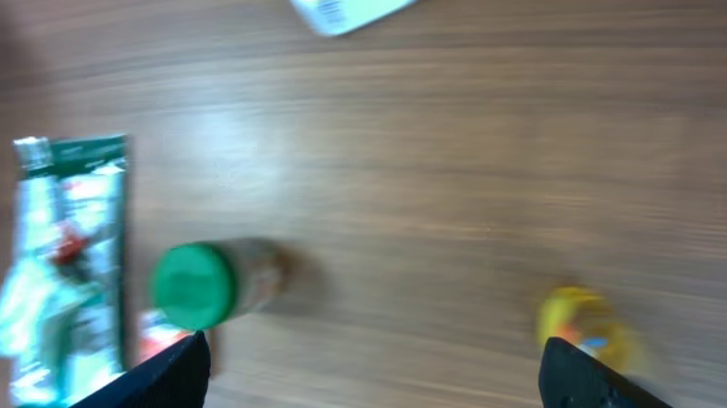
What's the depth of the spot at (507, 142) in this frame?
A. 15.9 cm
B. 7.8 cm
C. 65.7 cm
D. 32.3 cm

D.

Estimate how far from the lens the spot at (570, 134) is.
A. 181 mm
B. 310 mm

B.

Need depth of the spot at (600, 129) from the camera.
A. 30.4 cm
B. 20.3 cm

A.

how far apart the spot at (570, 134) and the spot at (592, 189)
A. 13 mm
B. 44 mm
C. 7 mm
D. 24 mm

B.

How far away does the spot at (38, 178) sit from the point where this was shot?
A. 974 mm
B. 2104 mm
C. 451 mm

C.

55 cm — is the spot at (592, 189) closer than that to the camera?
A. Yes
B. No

A.

